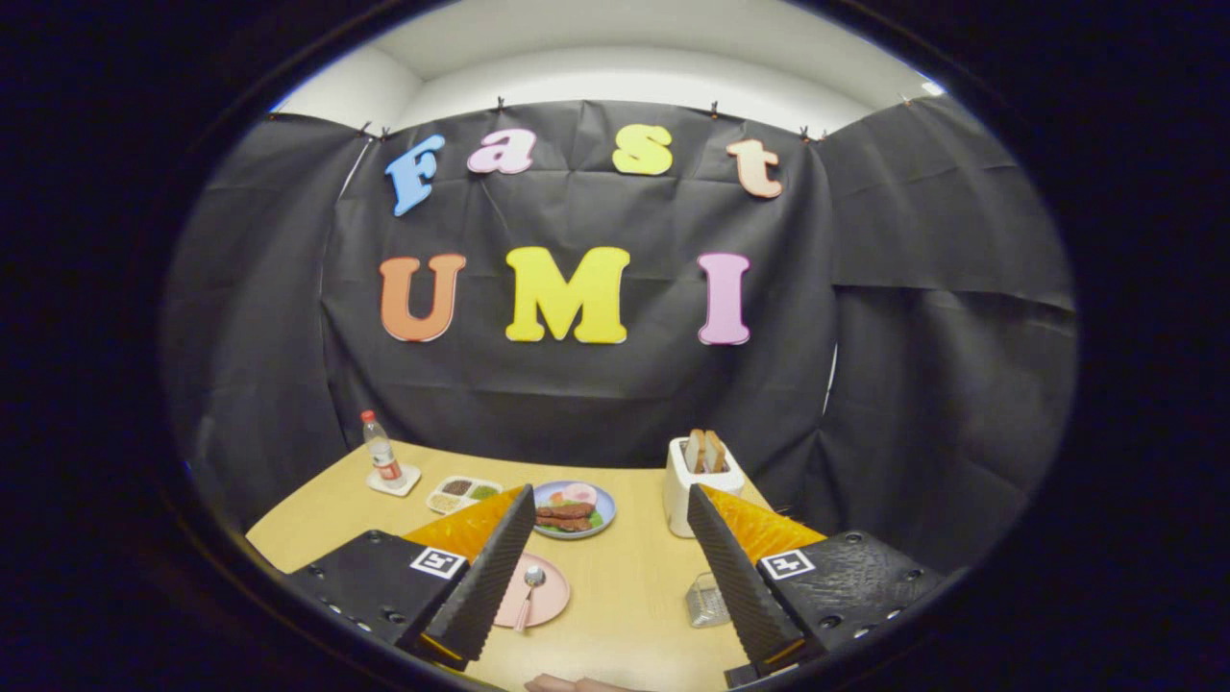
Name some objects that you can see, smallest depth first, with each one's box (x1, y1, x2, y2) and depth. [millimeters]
1. clear plastic bottle: [361, 410, 406, 489]; 483 mm
2. white toaster: [663, 437, 745, 538]; 513 mm
3. grilled meat: [536, 503, 595, 519]; 544 mm
4. bread slice: [704, 431, 726, 473]; 550 mm
5. bread slice: [684, 429, 705, 474]; 577 mm
6. colourful foam letter: [385, 134, 445, 216]; 737 mm
7. colourful foam letter: [468, 129, 536, 174]; 777 mm
8. colourful foam letter: [380, 254, 466, 341]; 795 mm
9. colourful foam letter: [612, 124, 673, 175]; 817 mm
10. colourful foam letter: [726, 139, 783, 198]; 824 mm
11. colourful foam letter: [505, 247, 630, 343]; 858 mm
12. colourful foam letter: [698, 253, 750, 345]; 880 mm

